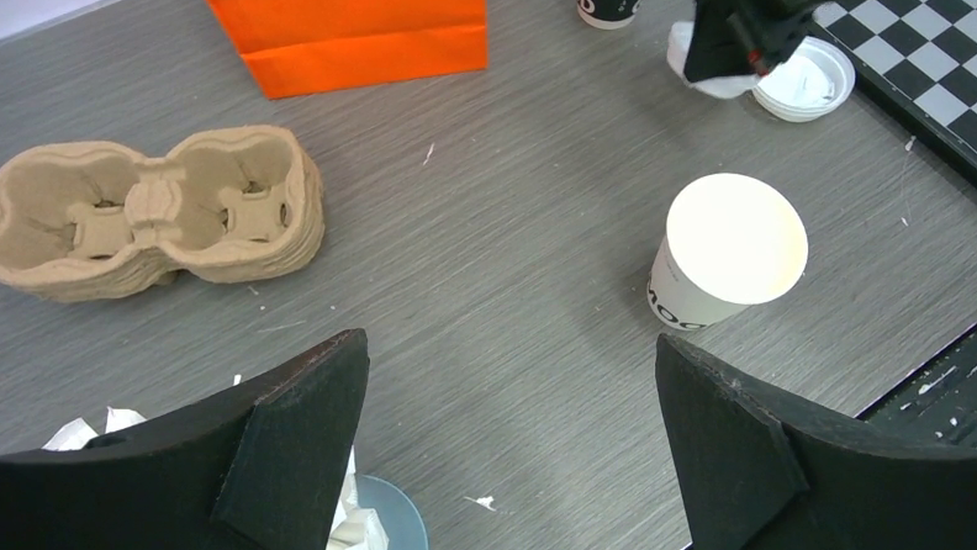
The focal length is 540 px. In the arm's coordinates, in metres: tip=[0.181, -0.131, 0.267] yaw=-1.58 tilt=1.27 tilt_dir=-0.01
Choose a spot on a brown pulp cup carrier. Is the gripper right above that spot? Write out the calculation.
Brown pulp cup carrier: at (114, 218)
Going straight down, the gripper lands at: (508, 442)
Gap right in the picture ≈ -0.300 m
Gap up in the picture ≈ 0.155 m
Picture right, in the arm's axes = (cos(yaw), sin(yaw)) = (cos(-1.58), sin(-1.58)) = (-0.009, -1.000)
Picture up, in the arm's axes = (-sin(yaw), cos(yaw)) = (1.000, -0.009)
Move = gap right × picture right + gap up × picture up = -0.300 × (-0.009, -1.000) + 0.155 × (1.000, -0.009) = (0.158, 0.299) m
New position = tip + move = (0.181, -0.131) + (0.158, 0.299) = (0.339, 0.168) m
Distance to move = √(0.158² + 0.299²) = 0.338 m
Lined up (within 0.02 m)? 0.338 ≥ 0.02, so no
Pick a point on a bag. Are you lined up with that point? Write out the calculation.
Bag: at (325, 33)
Going straight down, the gripper lands at: (508, 442)
Gap right in the picture ≈ -0.157 m
Gap up in the picture ≈ 0.319 m
Picture right, in the arm's axes = (cos(yaw), sin(yaw)) = (cos(-1.58), sin(-1.58)) = (-0.009, -1.000)
Picture up, in the arm's axes = (-sin(yaw), cos(yaw)) = (1.000, -0.009)
Move = gap right × picture right + gap up × picture up = -0.157 × (-0.009, -1.000) + 0.319 × (1.000, -0.009) = (0.320, 0.154) m
New position = tip + move = (0.181, -0.131) + (0.320, 0.154) = (0.501, 0.023) m
Distance to move = √(0.320² + 0.154²) = 0.355 m
Lined up (within 0.02 m)? 0.355 ≥ 0.02, so no
